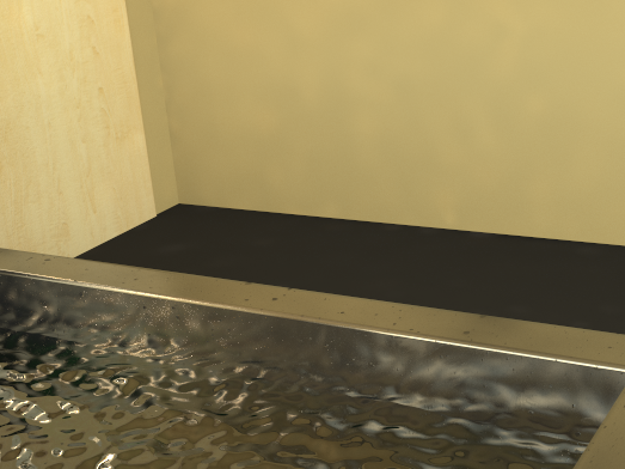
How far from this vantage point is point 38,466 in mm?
1424

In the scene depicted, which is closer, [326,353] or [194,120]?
[326,353]

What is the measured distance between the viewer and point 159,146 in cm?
463

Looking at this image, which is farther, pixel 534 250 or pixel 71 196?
pixel 71 196

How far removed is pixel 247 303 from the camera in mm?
1613

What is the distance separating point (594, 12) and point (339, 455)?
102 inches

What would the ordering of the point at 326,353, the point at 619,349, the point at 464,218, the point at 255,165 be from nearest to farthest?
the point at 619,349, the point at 326,353, the point at 464,218, the point at 255,165

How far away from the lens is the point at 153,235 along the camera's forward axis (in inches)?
173

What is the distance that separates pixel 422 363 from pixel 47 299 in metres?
0.71

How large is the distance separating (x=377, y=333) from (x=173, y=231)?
3.01 metres

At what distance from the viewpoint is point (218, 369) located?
1661 mm

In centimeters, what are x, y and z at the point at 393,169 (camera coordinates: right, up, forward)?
(32, 25, 416)

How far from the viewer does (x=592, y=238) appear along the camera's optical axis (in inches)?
151

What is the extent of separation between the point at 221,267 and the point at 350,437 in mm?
2558

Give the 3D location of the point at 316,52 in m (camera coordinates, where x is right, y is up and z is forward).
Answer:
(0.01, 0.71, 4.17)

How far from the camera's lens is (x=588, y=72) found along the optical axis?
3656mm

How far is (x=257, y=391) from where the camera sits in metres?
1.58

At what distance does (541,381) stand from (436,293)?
2157 mm

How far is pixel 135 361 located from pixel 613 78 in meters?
2.42

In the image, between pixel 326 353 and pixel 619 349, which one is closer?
pixel 619 349

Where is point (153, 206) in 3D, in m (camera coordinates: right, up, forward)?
(-0.70, 0.12, 4.61)

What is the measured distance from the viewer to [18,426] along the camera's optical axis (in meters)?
1.54

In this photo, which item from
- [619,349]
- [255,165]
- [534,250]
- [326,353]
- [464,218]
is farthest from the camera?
[255,165]
